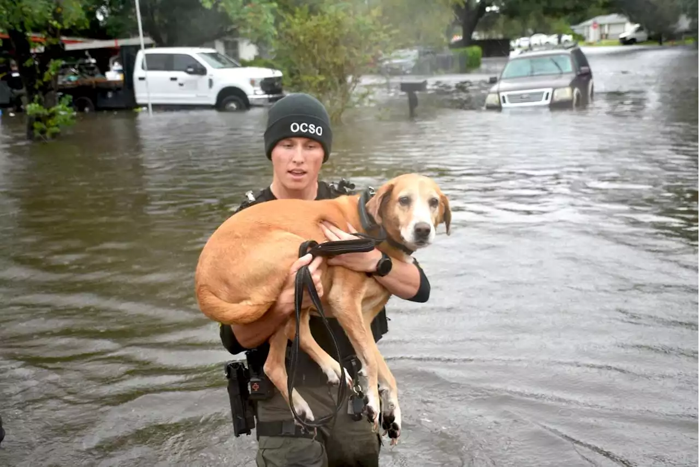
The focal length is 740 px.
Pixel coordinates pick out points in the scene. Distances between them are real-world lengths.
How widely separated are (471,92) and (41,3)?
18787mm

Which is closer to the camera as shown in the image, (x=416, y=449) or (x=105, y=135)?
(x=416, y=449)

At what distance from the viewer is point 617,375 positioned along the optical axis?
206 inches

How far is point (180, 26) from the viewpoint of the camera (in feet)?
122

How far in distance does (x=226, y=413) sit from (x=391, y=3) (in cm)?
3145

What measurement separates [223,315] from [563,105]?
63.9ft

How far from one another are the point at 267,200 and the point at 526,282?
410 cm

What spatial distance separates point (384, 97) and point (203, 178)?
17547mm

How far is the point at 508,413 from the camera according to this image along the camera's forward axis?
4785mm

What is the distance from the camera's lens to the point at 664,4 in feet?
220

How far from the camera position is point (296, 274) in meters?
2.96

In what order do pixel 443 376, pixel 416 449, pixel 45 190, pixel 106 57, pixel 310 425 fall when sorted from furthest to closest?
pixel 106 57, pixel 45 190, pixel 443 376, pixel 416 449, pixel 310 425

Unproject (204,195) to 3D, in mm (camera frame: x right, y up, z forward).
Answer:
(-2225, 578, 11289)

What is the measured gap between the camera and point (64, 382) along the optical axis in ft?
17.7

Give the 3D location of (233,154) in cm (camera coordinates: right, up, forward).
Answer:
(-247, 168, 1564)

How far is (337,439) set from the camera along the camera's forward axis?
11.1 ft

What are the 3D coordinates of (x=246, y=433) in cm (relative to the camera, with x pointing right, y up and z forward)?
(-50, -96, 355)

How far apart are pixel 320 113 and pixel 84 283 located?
4687mm

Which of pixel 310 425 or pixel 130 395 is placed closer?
pixel 310 425

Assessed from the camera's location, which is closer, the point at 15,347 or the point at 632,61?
the point at 15,347

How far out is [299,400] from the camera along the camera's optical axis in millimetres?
3262

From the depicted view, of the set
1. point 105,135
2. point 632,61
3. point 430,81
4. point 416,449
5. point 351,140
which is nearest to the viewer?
point 416,449

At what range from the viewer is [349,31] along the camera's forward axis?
59.4 ft
